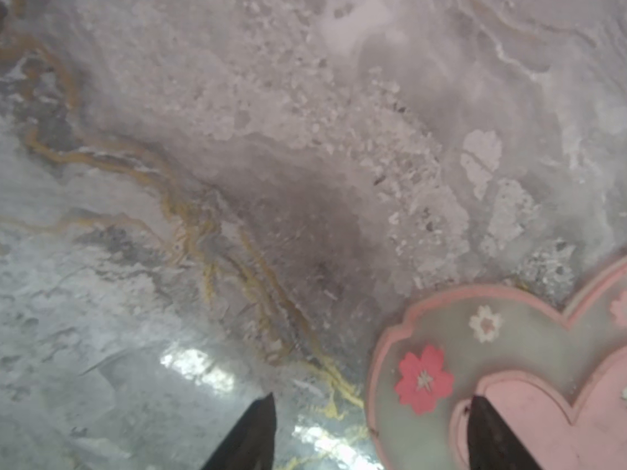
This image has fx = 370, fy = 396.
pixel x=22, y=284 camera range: 11 centimeters
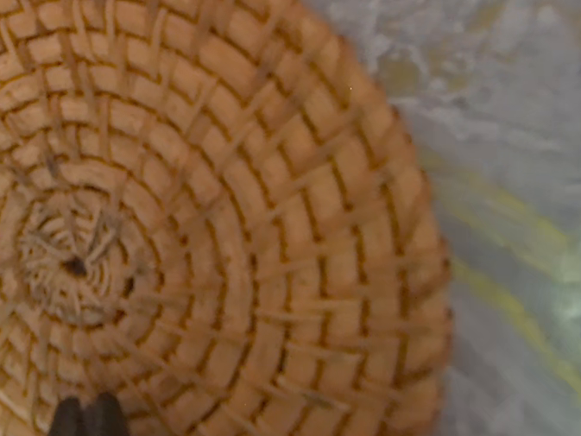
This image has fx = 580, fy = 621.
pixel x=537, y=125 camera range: 9 centimeters
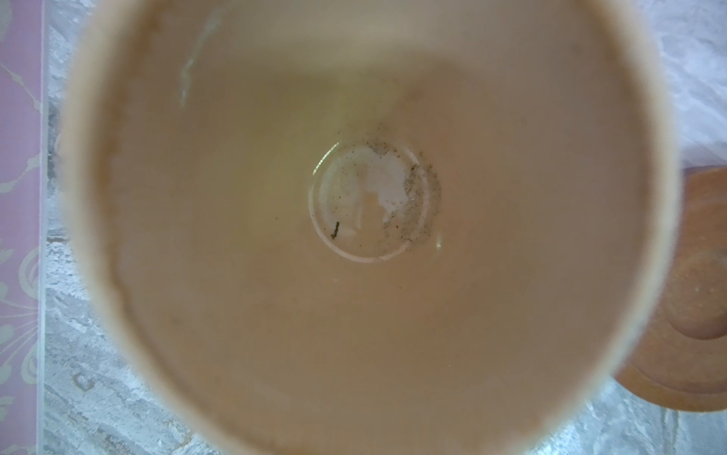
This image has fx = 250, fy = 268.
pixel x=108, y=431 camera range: 17 centimeters
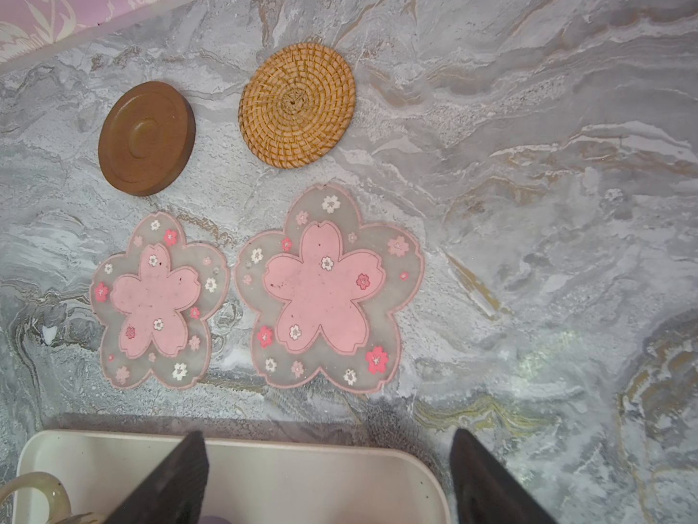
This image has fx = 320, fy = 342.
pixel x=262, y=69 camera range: 29 centimeters
